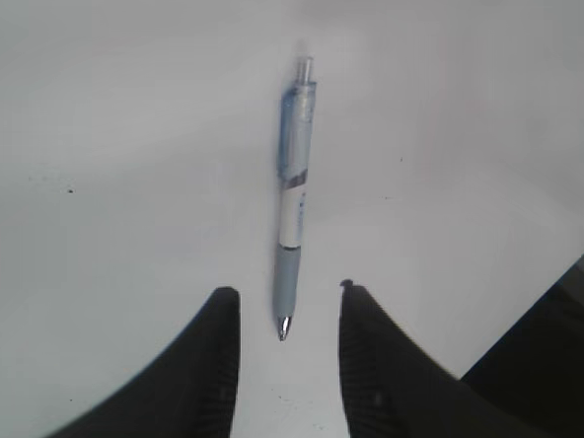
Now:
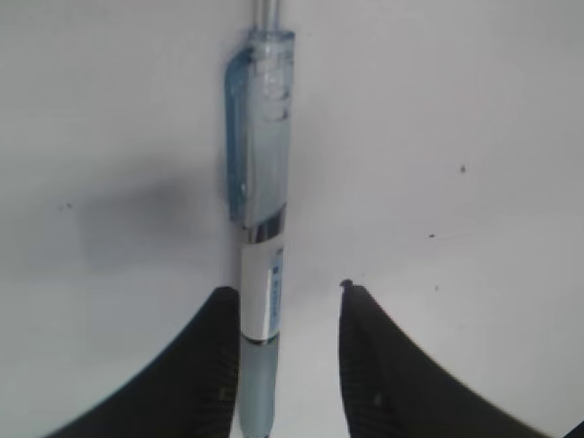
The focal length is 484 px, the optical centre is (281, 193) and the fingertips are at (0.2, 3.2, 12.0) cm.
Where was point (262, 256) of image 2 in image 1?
[294, 196]
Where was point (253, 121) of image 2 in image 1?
[294, 124]
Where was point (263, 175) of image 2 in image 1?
[297, 151]
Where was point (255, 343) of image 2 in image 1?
[287, 249]
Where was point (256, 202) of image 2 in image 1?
[292, 166]
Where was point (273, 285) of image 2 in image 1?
[299, 214]
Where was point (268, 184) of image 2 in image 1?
[299, 156]
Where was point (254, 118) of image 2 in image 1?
[294, 122]
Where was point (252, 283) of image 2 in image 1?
[287, 212]
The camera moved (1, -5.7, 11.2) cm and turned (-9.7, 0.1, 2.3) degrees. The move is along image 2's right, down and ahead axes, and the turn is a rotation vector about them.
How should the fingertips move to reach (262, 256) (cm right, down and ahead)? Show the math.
Same point in image 1: (294, 196)
Lens distortion: small
Corrected for the turn = (294, 196) rotated by (9.7, -0.1, -2.3) degrees = (292, 113)
Parallax in y = 113 − 256 = -143 px
Pixels from centre = 113 − 193 = -80 px
Depth = (focal length × move down − pixels from centre × move ahead) ÷ parallax = (484 × (-5.7) − (-80) × 11.2) ÷ (-143) = (-2758.8 − (-896)) ÷ (-143) = -1862.8 ÷ (-143) = 13.0 cm
Right of the camera = (x − centre x) × depth ÷ focal length = (262 − 281) × 13.0 ÷ 484 = -0.5 cm
Down from the camera = (y − centre y) × depth ÷ focal length = (256 − 193) × 13.0 ÷ 484 = 1.7 cm
Offset = (right, down, depth) − fingertips = (-0.5, 1.7, 13.0) − (0.2, 3.2, 12.0) = (-0.7, -1.5, 1.0) cm
Between the fingers? maybe
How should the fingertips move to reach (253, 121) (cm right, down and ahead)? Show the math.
Same point in image 1: (294, 124)
Lens distortion: small
Corrected for the turn = (294, 124) rotated by (9.7, -0.1, -2.3) degrees = (289, 37)
Parallax in y = 37 − 121 = -84 px
Pixels from centre = 37 − 193 = -156 px
Depth = (focal length × move down − pixels from centre × move ahead) ÷ parallax = (484 × (-5.7) − (-156) × 11.2) ÷ (-84) = (-2758.8 − (-1747.2)) ÷ (-84) = -1011.6 ÷ (-84) = 12.0 cm
Right of the camera = (x − centre x) × depth ÷ focal length = (253 − 281) × 12.0 ÷ 484 = -0.7 cm
Down from the camera = (y − centre y) × depth ÷ focal length = (121 − 193) × 12.0 ÷ 484 = -1.8 cm
Offset = (right, down, depth) − fingertips = (-0.7, -1.8, 12.0) − (0.2, 3.2, 12.0) = (-0.9, -5.0, 0.0) cm
Between the fingers? no
